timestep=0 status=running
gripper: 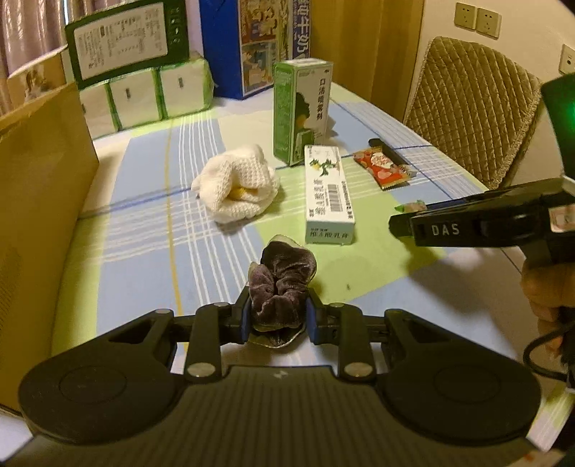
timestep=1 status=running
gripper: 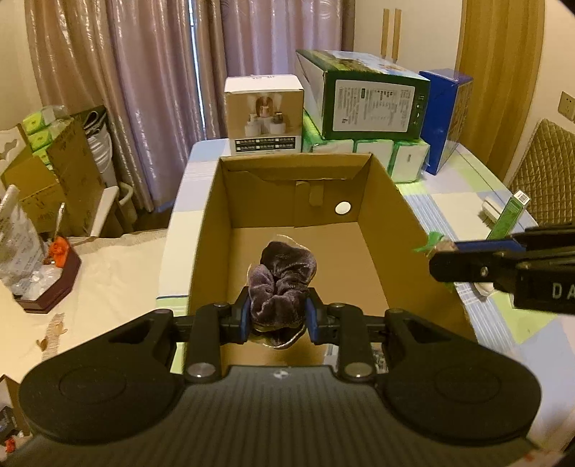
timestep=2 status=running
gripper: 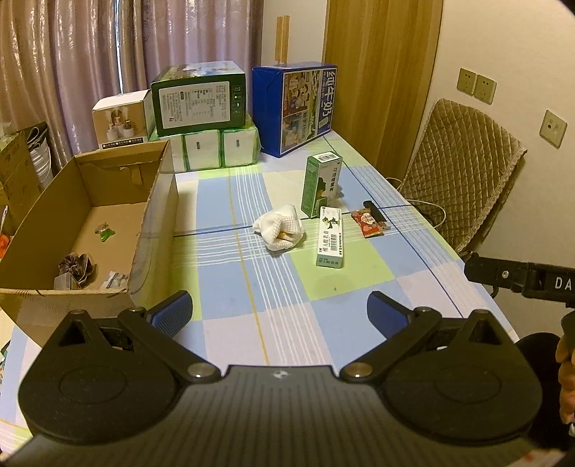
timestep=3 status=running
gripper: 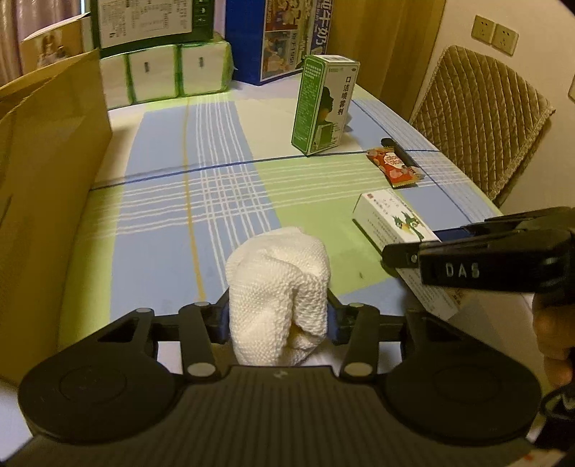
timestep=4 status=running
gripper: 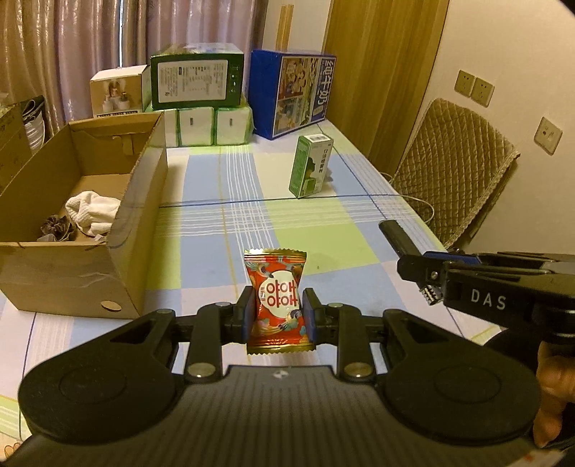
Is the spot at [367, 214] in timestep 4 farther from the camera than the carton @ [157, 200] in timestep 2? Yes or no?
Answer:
yes
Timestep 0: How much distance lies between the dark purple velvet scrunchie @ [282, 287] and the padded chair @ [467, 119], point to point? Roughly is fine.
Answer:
80 centimeters
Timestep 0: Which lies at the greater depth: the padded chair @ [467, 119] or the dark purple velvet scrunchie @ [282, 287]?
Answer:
the padded chair
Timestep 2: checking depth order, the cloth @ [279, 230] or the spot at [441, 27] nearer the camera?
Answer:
the cloth @ [279, 230]
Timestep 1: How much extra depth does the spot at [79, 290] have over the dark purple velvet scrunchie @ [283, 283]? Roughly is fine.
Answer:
49 centimeters
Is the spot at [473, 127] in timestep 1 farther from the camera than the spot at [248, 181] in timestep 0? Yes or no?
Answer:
yes
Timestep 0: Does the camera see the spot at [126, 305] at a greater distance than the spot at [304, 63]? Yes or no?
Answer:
no
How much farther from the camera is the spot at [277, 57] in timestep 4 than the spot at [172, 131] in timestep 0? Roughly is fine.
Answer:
15 centimeters
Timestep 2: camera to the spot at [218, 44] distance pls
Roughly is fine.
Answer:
126 centimeters
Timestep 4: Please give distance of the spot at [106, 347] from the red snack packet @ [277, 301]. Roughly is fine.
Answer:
10 centimeters
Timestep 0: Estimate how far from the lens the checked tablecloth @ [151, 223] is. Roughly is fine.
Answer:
24 centimeters
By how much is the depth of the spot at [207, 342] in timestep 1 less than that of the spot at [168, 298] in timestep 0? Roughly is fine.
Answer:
11 centimeters
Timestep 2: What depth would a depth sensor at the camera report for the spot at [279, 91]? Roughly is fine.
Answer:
56 centimeters
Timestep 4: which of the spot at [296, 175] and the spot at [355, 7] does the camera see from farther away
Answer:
the spot at [355, 7]
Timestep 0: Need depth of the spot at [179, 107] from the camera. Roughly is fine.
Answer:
40 centimeters
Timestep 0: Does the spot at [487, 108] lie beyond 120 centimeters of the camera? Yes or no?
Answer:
no
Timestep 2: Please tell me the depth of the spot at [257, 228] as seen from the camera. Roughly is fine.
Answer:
45 centimeters
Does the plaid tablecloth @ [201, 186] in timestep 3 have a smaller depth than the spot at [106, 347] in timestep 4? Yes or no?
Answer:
no
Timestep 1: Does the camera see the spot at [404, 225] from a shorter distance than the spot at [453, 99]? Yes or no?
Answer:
yes
